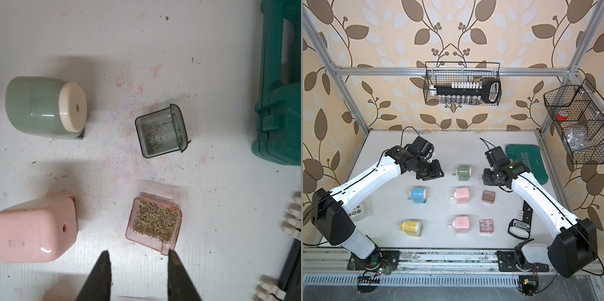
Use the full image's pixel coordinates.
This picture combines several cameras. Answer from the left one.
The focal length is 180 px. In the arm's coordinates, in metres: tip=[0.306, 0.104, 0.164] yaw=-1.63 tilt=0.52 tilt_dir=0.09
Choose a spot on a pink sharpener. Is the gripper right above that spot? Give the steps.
Pink sharpener: pixel (36, 228)
Where the gripper would land: (146, 207)
Gap right in the picture ≈ -0.108 m
Gap up in the picture ≈ -0.010 m
Picture right, in the arm's axes = (cos(yaw), sin(yaw)) = (cos(-1.63), sin(-1.63)) = (-0.059, -0.998)
Picture up, in the arm's axes = (-sin(yaw), cos(yaw)) = (0.998, -0.059)
Move = gap right * picture right + gap up * picture up = -0.108 * (-0.059, -0.998) + (-0.010) * (0.998, -0.059) = (-0.004, 0.108) m
New position = tip + move = (0.306, 0.104) + (-0.004, 0.108) = (0.302, 0.212) m
Length of the move = sqrt((-0.004)^2 + 0.108^2) = 0.108 m
Lined up (within 0.02 m)? 0.108 >= 0.02, so no
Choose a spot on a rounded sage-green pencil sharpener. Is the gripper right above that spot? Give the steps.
Rounded sage-green pencil sharpener: pixel (43, 106)
Where the gripper would land: (146, 207)
Gap right in the picture ≈ -0.099 m
Gap up in the picture ≈ 0.102 m
Picture right, in the arm's axes = (cos(yaw), sin(yaw)) = (cos(-1.63), sin(-1.63)) = (-0.059, -0.998)
Picture up, in the arm's axes = (-sin(yaw), cos(yaw)) = (0.998, -0.059)
Move = gap right * picture right + gap up * picture up = -0.099 * (-0.059, -0.998) + 0.102 * (0.998, -0.059) = (0.108, 0.093) m
New position = tip + move = (0.306, 0.104) + (0.108, 0.093) = (0.414, 0.197) m
Length of the move = sqrt(0.108^2 + 0.093^2) = 0.143 m
Lined up (within 0.02 m)? 0.143 >= 0.02, so no
